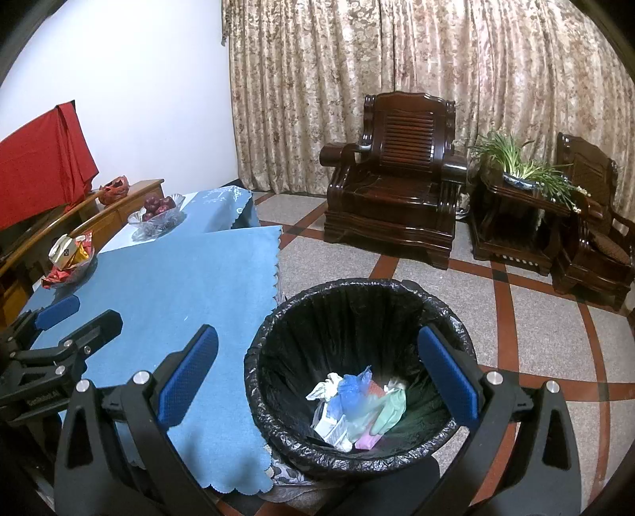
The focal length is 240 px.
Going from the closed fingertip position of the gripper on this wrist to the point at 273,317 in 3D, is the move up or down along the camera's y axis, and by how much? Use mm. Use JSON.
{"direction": "down", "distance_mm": 59}

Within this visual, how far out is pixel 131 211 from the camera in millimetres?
1255

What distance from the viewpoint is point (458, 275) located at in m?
1.213

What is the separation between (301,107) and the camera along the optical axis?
1.963 m

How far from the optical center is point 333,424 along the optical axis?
38.1 centimetres

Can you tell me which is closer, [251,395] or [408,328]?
[251,395]

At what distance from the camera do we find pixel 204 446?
9.23 inches

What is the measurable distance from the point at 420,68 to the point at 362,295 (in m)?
1.879

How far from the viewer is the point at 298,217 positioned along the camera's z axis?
6.428 feet

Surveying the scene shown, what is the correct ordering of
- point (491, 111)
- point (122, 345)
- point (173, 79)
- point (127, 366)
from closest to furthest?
point (127, 366) → point (122, 345) → point (491, 111) → point (173, 79)

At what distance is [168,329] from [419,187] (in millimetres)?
1530

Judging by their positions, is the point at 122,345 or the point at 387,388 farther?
the point at 387,388

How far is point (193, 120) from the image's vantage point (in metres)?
1.852

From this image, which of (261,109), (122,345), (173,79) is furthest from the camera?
(261,109)

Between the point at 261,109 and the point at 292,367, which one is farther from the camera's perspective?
the point at 261,109

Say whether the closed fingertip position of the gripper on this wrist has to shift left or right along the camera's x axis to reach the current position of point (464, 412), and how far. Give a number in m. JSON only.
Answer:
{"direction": "right", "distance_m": 0.050}

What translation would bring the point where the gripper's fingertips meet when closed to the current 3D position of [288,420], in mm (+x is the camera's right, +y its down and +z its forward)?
(-43, 183, 151)

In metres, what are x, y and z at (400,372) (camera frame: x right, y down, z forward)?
(0.178, 0.244, 0.471)

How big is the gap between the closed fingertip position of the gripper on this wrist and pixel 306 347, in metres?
0.343

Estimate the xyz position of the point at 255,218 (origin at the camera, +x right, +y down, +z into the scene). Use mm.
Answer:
(-356, -236, 1322)

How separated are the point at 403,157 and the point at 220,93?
202.1cm

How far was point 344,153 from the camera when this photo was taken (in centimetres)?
130.4

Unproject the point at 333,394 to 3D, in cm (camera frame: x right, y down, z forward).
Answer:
(3.1, 27.7, 44.9)

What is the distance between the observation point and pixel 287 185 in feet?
8.093

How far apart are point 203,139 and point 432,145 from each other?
209.3cm

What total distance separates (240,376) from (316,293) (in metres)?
0.198

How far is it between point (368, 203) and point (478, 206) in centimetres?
87.8
